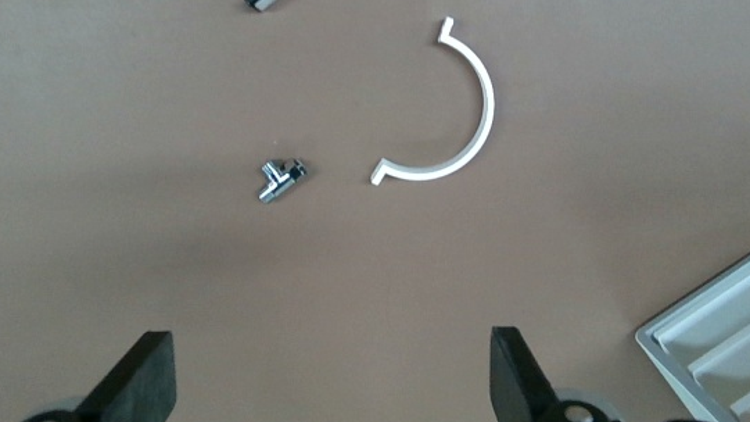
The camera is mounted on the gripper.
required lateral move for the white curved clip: right
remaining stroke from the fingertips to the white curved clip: 42.8 centimetres
